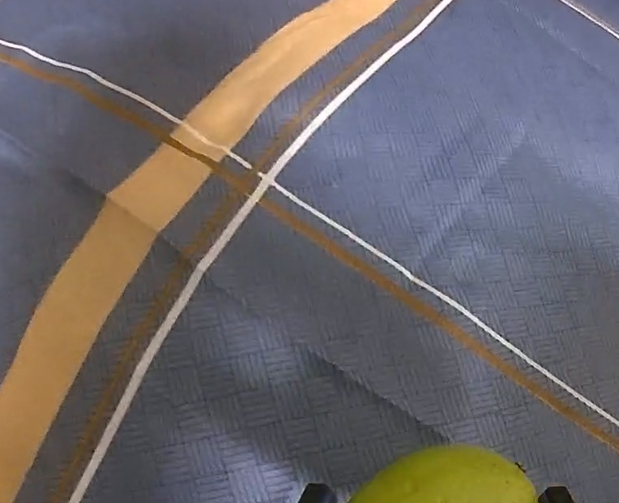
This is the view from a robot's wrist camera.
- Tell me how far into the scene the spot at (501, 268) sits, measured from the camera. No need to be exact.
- 0.17m
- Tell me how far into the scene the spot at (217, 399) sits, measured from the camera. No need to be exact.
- 0.15m
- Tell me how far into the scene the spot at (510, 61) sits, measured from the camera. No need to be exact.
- 0.22m
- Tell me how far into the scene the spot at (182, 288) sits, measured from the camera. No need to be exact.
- 0.16m
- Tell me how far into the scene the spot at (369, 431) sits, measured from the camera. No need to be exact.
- 0.15m
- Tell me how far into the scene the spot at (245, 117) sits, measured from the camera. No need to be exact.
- 0.19m
